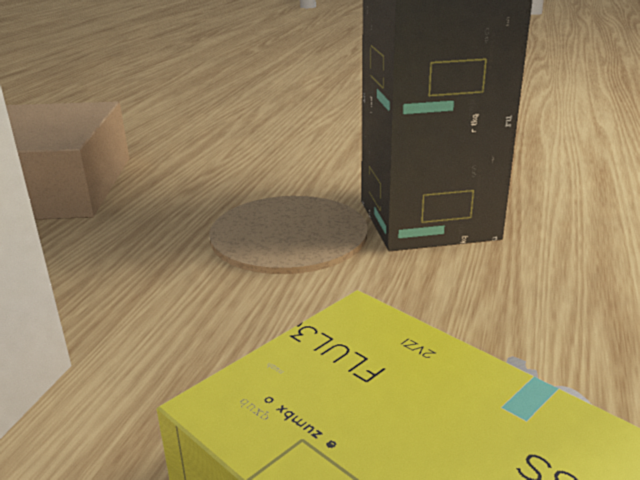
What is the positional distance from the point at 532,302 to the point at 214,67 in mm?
551

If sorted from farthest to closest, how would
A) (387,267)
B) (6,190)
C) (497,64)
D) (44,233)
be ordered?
(44,233) → (387,267) → (497,64) → (6,190)

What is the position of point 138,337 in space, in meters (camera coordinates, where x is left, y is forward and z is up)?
(0.082, 0.296, -0.044)

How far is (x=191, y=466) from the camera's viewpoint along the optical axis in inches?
7.71

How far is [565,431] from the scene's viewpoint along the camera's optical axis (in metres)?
0.187

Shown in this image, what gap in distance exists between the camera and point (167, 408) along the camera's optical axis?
0.199 metres

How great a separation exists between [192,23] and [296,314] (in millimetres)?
833

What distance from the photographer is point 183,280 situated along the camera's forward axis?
34.0 cm

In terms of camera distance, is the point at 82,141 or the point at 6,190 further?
the point at 82,141

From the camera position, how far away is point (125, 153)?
1.599 ft

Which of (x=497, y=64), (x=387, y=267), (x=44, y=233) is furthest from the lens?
(x=44, y=233)

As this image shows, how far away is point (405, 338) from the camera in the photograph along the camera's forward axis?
8.94 inches

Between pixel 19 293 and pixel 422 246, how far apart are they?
0.681 feet

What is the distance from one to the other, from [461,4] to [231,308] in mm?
180

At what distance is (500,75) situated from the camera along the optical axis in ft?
1.064

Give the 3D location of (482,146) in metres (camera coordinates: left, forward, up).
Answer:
(-0.085, 0.341, 0.049)

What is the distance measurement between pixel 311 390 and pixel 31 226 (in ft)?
0.411

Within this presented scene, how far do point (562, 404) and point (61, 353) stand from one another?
196 mm

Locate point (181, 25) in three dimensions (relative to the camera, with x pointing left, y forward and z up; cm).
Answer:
(21.5, 101.4, 33.3)

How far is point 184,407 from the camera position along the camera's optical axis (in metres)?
0.199

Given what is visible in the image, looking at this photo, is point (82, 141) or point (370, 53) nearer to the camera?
point (370, 53)

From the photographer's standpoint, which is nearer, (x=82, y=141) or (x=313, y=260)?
(x=313, y=260)

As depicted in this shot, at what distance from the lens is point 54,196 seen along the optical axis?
40.1 cm
